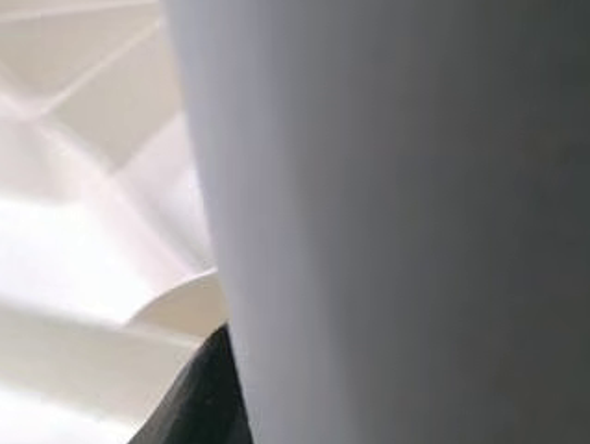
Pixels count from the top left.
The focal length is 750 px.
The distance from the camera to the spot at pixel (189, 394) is 70 millimeters.
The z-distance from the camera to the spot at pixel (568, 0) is 38 millimeters.
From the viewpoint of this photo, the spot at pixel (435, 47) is 41 millimeters away.
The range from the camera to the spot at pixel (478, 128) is 43 millimeters.
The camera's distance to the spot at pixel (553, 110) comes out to 41 millimeters.
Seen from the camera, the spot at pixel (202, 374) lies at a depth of 72 millimeters.
